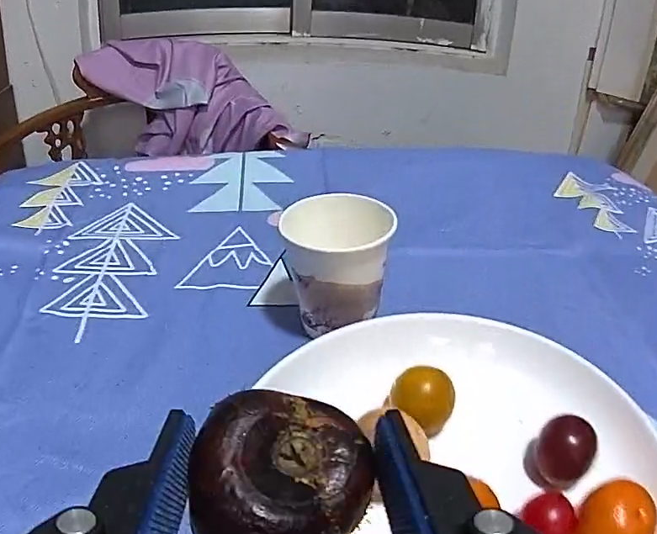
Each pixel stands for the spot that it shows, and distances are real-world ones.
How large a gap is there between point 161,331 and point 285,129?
0.640 meters

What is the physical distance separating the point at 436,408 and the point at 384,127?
128.0 centimetres

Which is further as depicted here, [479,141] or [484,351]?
[479,141]

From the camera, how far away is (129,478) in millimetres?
87

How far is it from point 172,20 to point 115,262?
1.160 m

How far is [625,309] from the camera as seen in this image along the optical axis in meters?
0.415

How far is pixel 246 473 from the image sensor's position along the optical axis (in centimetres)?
9.9

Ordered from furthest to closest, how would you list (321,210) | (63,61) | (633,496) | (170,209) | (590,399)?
(63,61) > (170,209) > (321,210) > (590,399) > (633,496)

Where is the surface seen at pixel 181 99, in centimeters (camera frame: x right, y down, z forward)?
(-29.8, -35.0, 100.1)

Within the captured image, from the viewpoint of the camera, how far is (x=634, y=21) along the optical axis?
125.6 centimetres

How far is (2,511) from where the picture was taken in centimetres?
21.5

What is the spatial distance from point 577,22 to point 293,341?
1444 mm

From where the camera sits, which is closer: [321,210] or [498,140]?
[321,210]

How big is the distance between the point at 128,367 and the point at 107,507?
257 mm

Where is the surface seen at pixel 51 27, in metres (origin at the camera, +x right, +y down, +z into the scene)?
(-0.712, -0.650, 1.120)

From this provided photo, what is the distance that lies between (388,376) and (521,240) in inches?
9.98

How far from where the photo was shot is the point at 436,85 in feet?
4.577

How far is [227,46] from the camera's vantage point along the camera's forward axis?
4.253 ft

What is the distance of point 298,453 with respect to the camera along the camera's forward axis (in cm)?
10.3

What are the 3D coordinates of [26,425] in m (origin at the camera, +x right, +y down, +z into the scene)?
(-0.184, 0.095, 0.267)

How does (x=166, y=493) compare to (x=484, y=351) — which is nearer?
(x=166, y=493)

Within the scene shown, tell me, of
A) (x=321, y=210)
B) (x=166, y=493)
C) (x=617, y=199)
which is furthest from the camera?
(x=617, y=199)

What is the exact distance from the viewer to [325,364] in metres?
0.298
